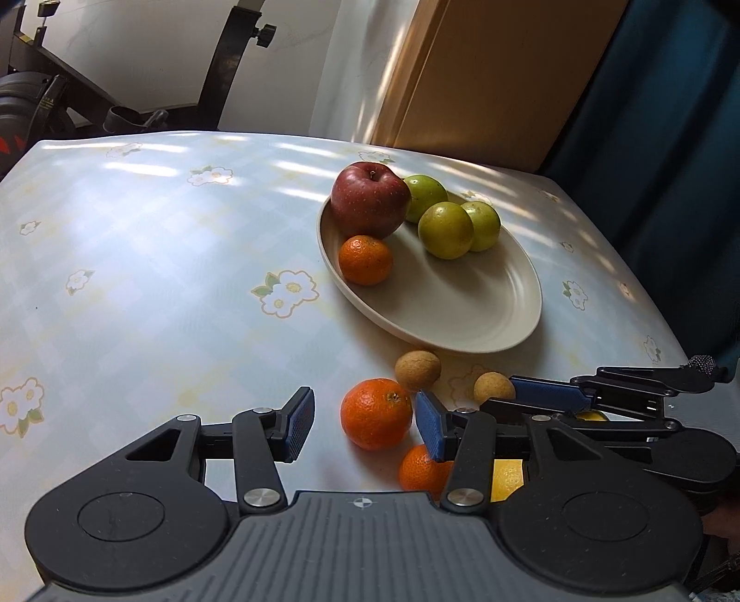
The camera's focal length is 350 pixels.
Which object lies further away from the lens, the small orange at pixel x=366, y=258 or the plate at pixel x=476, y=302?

the plate

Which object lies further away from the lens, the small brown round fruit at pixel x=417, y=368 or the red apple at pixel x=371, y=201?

the red apple

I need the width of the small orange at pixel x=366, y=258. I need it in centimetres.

3.7 centimetres

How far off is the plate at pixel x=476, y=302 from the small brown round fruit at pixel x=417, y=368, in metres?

0.106 metres

